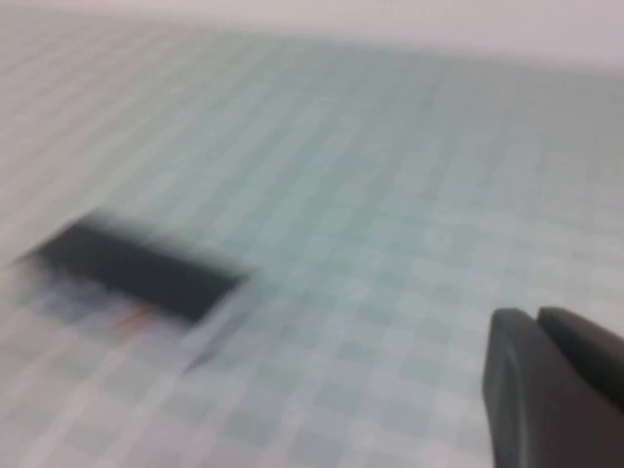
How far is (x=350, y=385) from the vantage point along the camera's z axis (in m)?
0.382

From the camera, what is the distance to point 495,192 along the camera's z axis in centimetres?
53.4

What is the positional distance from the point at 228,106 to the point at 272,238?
0.233 meters

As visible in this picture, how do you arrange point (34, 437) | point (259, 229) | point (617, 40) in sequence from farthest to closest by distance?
point (617, 40) → point (259, 229) → point (34, 437)

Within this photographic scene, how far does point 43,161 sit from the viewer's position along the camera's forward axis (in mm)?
584

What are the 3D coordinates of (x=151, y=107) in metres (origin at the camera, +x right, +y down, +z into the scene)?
(-0.176, -0.154, 0.660)

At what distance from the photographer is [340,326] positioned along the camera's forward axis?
42.1 centimetres

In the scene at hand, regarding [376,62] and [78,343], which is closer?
[78,343]

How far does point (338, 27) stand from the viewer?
78.8 cm

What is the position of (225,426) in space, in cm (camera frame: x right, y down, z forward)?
(-5.2, 11.0, 36.3)

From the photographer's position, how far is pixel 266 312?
43.0cm

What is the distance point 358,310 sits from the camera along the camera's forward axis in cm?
43.1

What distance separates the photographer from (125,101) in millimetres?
671

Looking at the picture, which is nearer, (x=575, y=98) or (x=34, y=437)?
(x=34, y=437)

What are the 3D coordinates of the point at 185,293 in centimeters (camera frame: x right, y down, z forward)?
(-8.8, 3.3, 41.8)

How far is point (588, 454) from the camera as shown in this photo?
0.070 metres

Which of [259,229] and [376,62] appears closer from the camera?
[259,229]

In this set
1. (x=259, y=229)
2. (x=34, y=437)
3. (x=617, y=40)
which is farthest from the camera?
(x=617, y=40)

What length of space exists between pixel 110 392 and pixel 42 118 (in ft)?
1.274

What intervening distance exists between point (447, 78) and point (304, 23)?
0.717 feet

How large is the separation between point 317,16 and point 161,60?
21.3 centimetres

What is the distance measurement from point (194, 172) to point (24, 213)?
0.152 meters

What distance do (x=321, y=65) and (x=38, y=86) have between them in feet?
1.107
